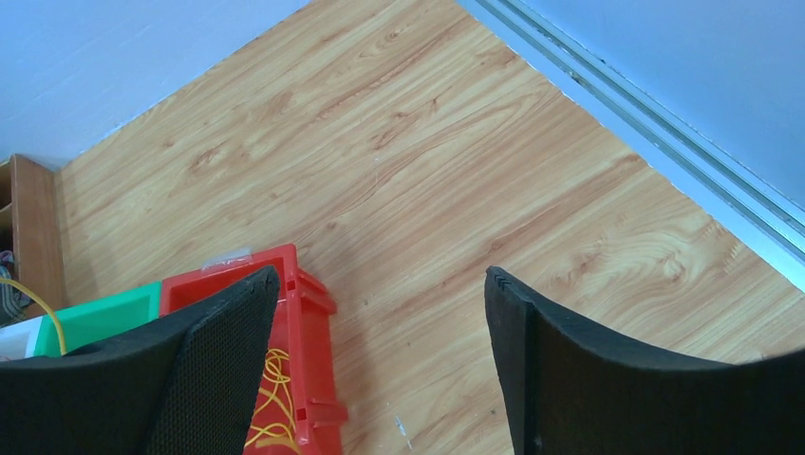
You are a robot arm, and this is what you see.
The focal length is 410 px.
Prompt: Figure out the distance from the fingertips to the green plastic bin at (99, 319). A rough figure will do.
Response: 13 inches in a straight line.

